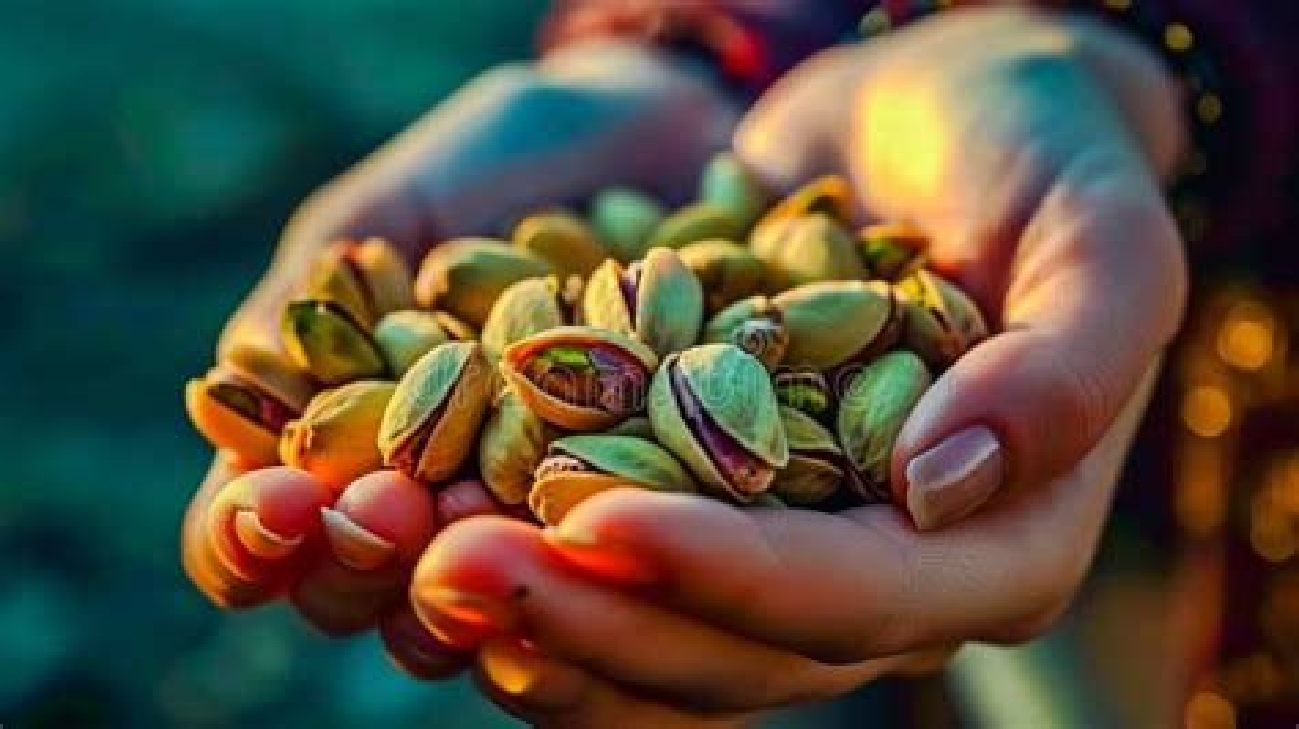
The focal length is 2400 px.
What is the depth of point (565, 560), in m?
0.29
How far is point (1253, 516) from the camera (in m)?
0.45
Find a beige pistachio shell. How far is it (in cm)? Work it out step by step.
Location: (579, 376)
Edge pixels: (500, 368), (648, 382)
Size in pixels = sqrt((648 - 500)**2 + (382 - 368)**2) = 149 px
Physical size ~ 2.0 cm
Distance = focal length * physical size / size in pixels = 2400 * 2.0 / 149 = 32.2 cm
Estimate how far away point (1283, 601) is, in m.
0.45
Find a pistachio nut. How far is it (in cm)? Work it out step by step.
Location: (601, 472)
Edge pixels: (533, 483), (681, 464)
Size in pixels = sqrt((681 - 533)**2 + (483 - 464)**2) = 149 px
Physical size ~ 2.0 cm
Distance = focal length * physical size / size in pixels = 2400 * 2.0 / 149 = 32.2 cm
